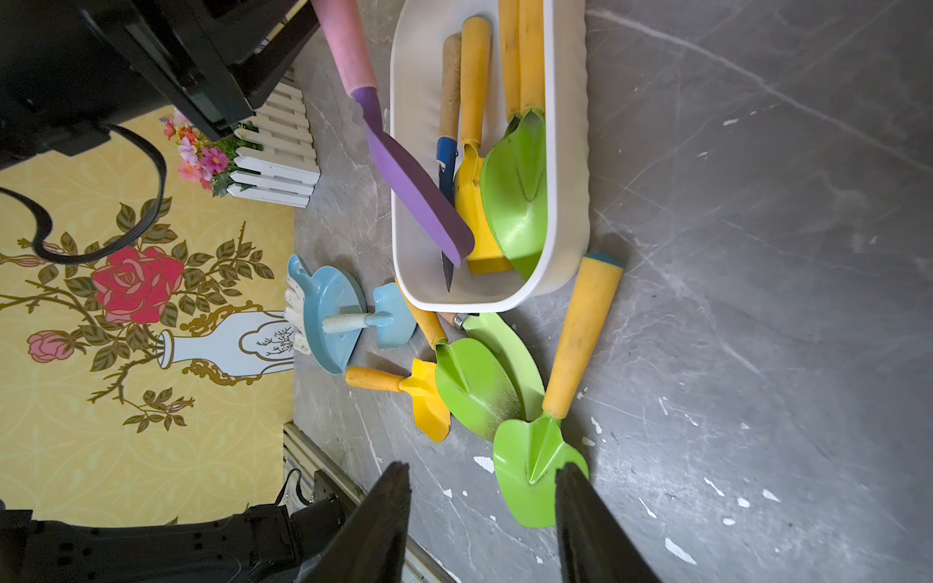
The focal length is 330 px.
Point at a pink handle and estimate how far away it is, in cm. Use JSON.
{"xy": [351, 37], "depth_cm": 16.8}
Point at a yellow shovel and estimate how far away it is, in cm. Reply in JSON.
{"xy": [432, 414], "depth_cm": 34.4}
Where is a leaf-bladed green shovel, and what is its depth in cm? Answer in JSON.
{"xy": [532, 452], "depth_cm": 23.4}
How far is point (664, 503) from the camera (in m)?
0.199
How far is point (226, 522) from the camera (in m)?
0.393
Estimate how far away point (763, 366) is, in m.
0.167
